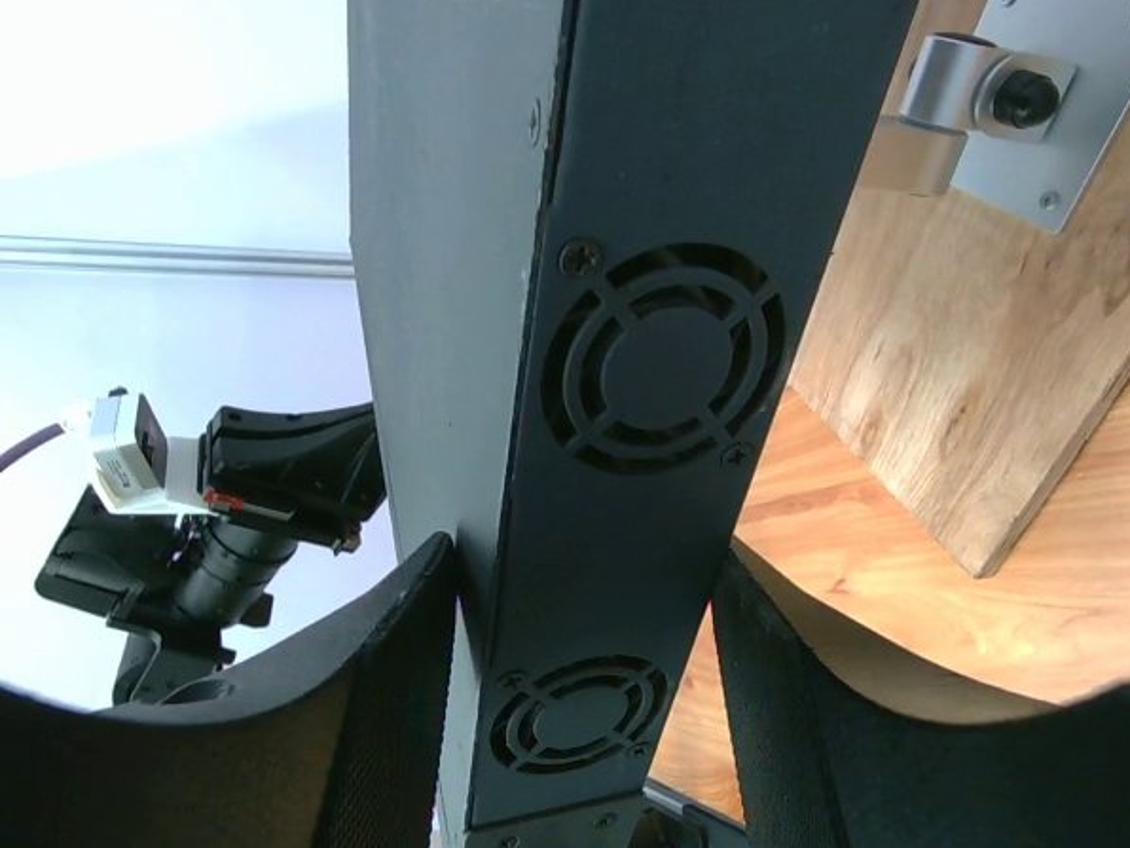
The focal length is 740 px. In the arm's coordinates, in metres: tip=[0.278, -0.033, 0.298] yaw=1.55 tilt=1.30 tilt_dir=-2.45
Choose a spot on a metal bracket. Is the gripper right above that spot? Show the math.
Metal bracket: at (1106, 29)
Where the gripper would land: right of the image
Gap right in the image: about -0.074 m
Gap up in the image: about 0.190 m
Image right, in the arm's axes = (cos(yaw), sin(yaw)) = (cos(1.55), sin(1.55)) = (0.021, 1.000)
Image up, in the arm's axes = (-sin(yaw), cos(yaw)) = (-1.000, 0.021)
Move = gap right * image right + gap up * image up = -0.074 * (0.021, 1.000) + 0.190 * (-1.000, 0.021) = (-0.192, -0.070) m
New position = tip + move = (0.278, -0.033) + (-0.192, -0.070) = (0.086, -0.103) m
Distance to move = sqrt((-0.192)^2 + (-0.070)^2) = 0.204 m
Lined up (within 0.02 m)? 0.204 >= 0.02, so no
